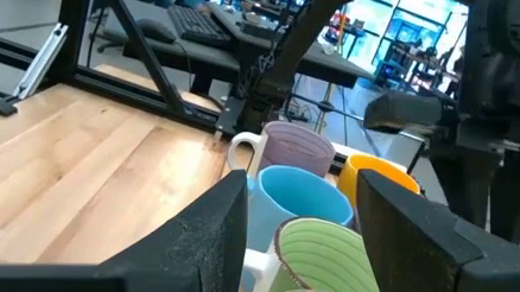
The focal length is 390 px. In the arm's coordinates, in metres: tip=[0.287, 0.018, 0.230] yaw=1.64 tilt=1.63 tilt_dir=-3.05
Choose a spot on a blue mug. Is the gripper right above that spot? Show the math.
Blue mug: pixel (290, 192)
Spot straight below the gripper: below the image
Error right in the image ≈ 0.051 m
Error up in the image ≈ 0.230 m
Image right, in the arm's axes = (cos(yaw), sin(yaw)) = (cos(1.64), sin(1.64)) = (-0.069, 0.998)
Image up, in the arm's axes = (-sin(yaw), cos(yaw)) = (-0.998, -0.069)
Move = error right × image right + error up × image up = 0.051 × (-0.069, 0.998) + 0.230 × (-0.998, -0.069) = (-0.233, 0.035) m
New position = tip + move = (0.287, 0.018) + (-0.233, 0.035) = (0.054, 0.053) m
Distance to move = √((-0.233)² + 0.035²) = 0.236 m
Lined up (within 0.02 m)? 0.236 ≥ 0.02, so no
